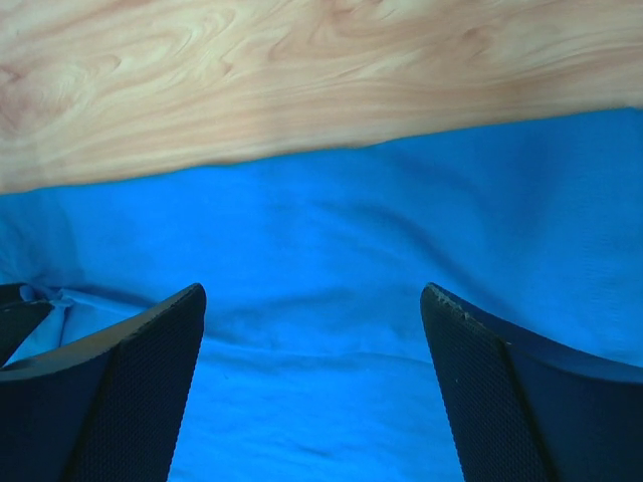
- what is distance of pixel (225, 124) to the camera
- about 0.233 m
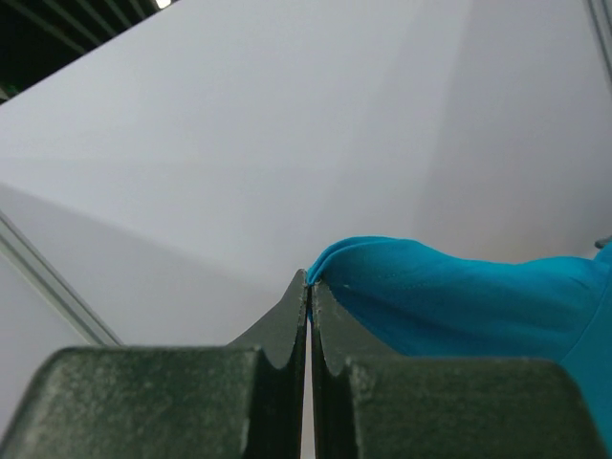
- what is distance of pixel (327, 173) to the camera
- about 0.727 m
